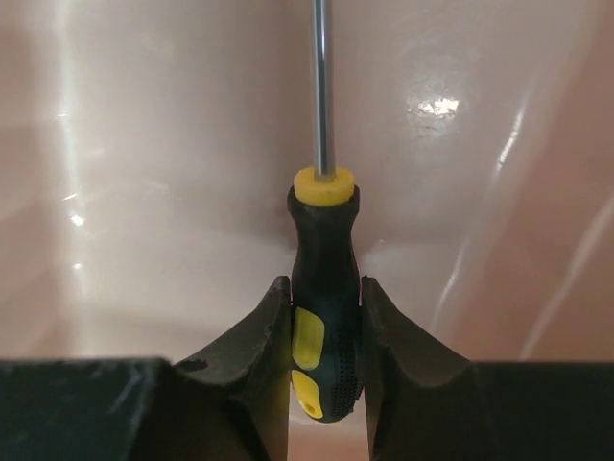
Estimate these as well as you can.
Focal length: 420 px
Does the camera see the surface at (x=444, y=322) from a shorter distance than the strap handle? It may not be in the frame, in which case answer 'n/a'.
n/a
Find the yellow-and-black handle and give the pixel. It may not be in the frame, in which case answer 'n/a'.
(x=324, y=250)
